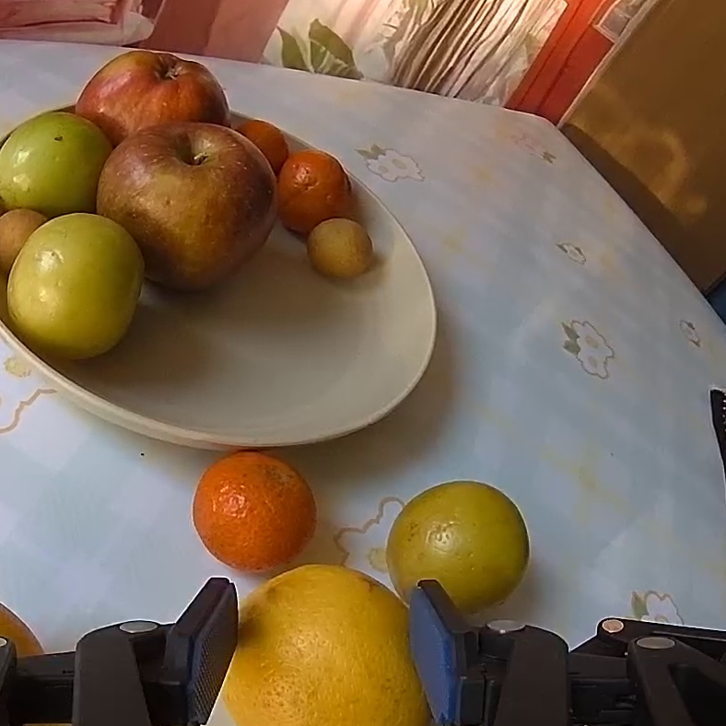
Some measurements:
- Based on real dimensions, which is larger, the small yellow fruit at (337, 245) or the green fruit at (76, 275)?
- the green fruit
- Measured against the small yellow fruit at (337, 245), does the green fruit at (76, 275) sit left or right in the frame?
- left
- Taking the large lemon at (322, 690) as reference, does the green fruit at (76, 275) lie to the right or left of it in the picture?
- left
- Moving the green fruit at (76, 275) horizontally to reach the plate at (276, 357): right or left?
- right
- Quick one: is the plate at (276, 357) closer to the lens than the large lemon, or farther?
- farther
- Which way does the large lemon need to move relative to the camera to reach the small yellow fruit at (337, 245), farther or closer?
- farther
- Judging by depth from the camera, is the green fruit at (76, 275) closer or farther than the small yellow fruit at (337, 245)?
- closer
